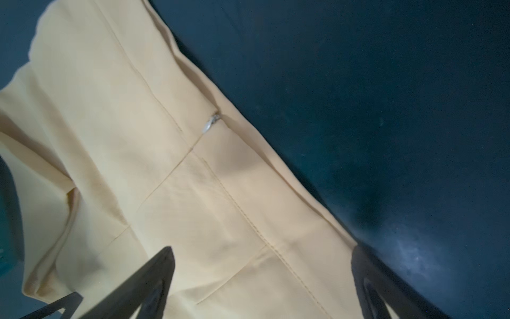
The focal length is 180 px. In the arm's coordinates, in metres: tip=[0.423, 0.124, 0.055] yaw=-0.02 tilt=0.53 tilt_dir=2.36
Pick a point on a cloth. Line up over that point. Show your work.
Cloth: pixel (130, 184)
Spot straight below the gripper: (279, 222)
Gap right in the image: about -0.155 m
Gap up in the image: about 0.013 m
Image right, in the arm's axes = (cos(yaw), sin(yaw)) = (cos(-0.02), sin(-0.02)) = (1.000, -0.020)
Image up, in the arm's axes = (-sin(yaw), cos(yaw)) = (0.020, 1.000)
Move = gap right * image right + gap up * image up = -0.155 * (1.000, -0.020) + 0.013 * (0.020, 1.000) = (-0.155, 0.016) m
Target = tip + move = (0.423, 0.124) + (-0.155, 0.016) = (0.268, 0.140) m
Distance to move = sqrt((-0.155)^2 + 0.016^2) = 0.156 m
Lined up before moving (within 0.02 m)? 0.156 >= 0.02, so no
